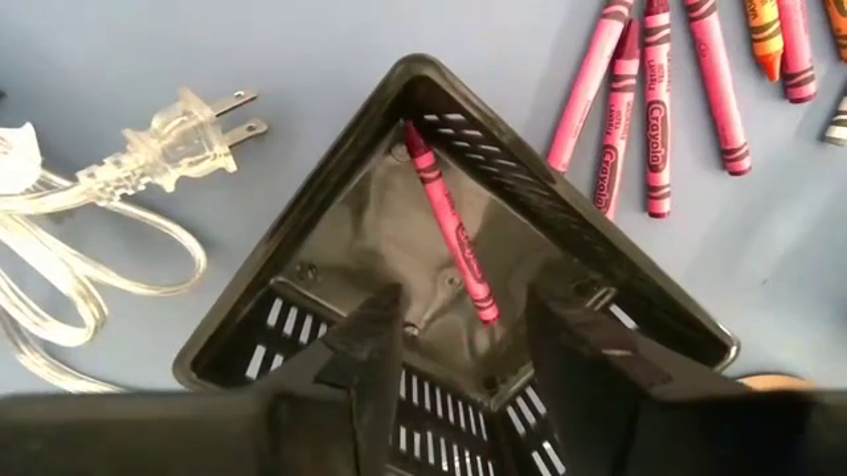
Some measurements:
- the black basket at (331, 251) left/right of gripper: left
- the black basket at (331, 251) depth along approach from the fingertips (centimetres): 6
